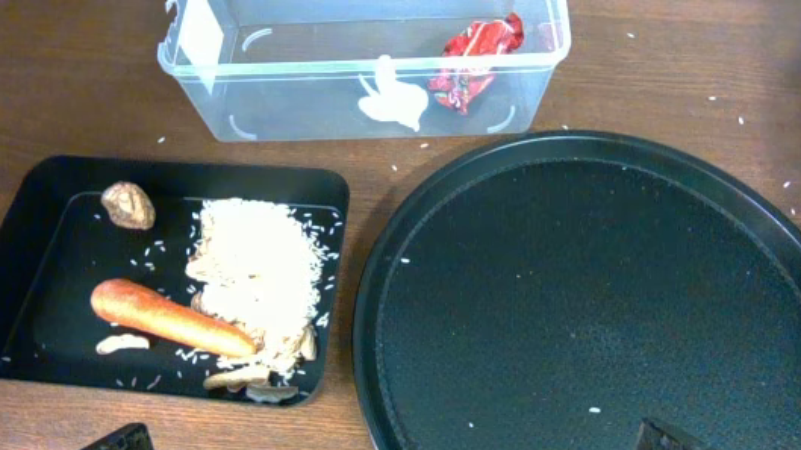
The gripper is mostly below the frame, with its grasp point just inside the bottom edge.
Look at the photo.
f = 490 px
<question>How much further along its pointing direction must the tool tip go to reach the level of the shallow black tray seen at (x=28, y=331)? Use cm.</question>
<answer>That'd be 25.1 centimetres.</answer>
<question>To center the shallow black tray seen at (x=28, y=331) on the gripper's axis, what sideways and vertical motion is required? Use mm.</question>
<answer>It's 290 millimetres to the left and 136 millimetres down in the gripper's frame.</answer>
